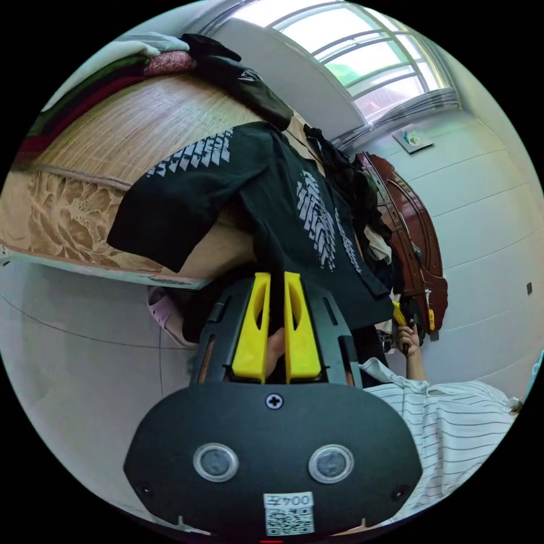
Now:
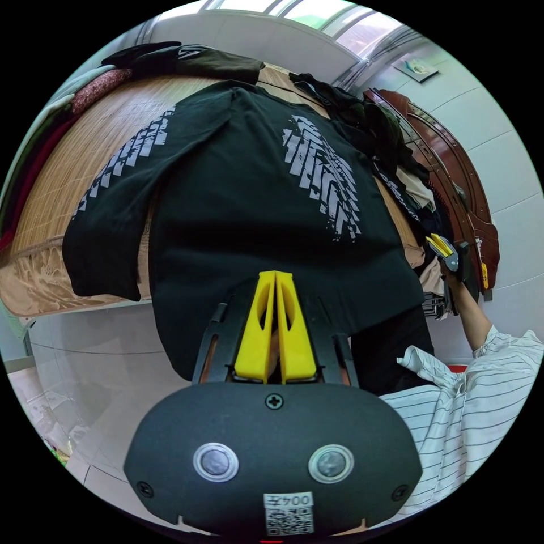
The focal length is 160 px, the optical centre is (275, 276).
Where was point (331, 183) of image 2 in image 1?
[321, 230]
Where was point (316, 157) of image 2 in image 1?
[314, 209]
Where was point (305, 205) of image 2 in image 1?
[306, 242]
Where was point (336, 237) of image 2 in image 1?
[322, 266]
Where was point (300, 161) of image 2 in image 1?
[305, 209]
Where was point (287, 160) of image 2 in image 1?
[298, 207]
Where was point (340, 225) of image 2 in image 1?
[323, 259]
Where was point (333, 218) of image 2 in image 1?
[320, 253]
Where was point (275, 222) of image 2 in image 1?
[291, 247]
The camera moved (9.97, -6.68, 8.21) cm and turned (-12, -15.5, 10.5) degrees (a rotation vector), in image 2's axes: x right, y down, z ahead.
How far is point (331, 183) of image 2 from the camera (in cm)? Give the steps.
Match in image 1: (321, 230)
Lens distortion: too large to triangulate
Depth by eye ≈ 28.1 cm
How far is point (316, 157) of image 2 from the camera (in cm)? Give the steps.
Match in image 1: (314, 209)
Lens distortion: too large to triangulate
Depth by eye ≈ 28.9 cm
